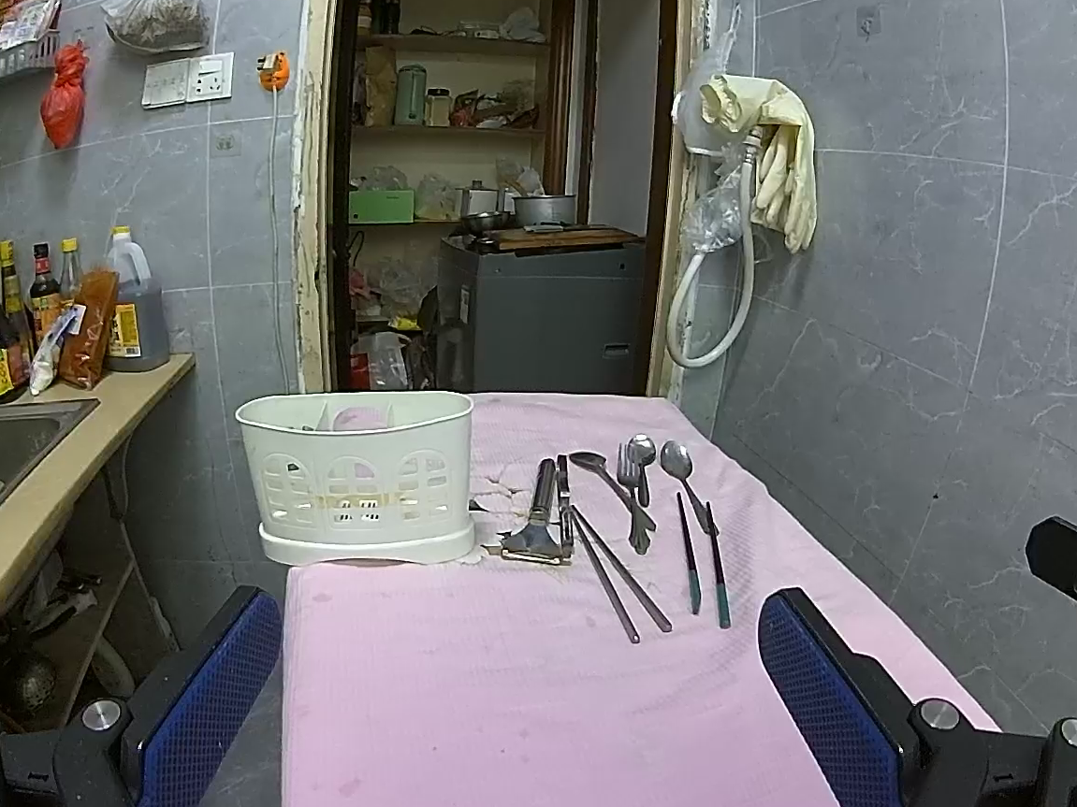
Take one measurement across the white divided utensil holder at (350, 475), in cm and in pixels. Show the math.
Actual span ≈ 13.6 cm
Opposite edges: (353, 392), (357, 557)
Apparent span = √((357 - 353)² + (557 - 392)²) = 165 px
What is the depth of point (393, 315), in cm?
219.9
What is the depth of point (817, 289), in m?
0.86
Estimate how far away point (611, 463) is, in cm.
64.3
